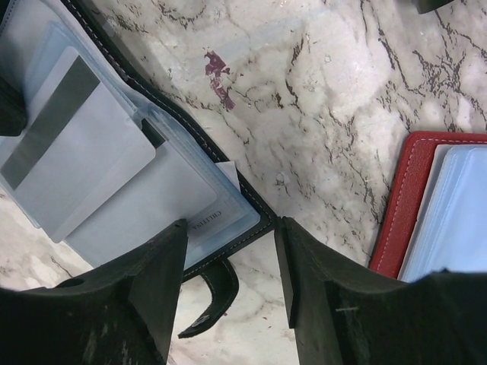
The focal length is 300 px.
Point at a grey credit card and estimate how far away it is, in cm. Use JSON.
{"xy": [80, 148], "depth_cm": 13.1}
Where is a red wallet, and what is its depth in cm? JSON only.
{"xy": [420, 144], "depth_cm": 12.9}
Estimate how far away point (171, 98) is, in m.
0.13
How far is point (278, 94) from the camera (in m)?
0.13
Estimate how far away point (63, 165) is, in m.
0.14
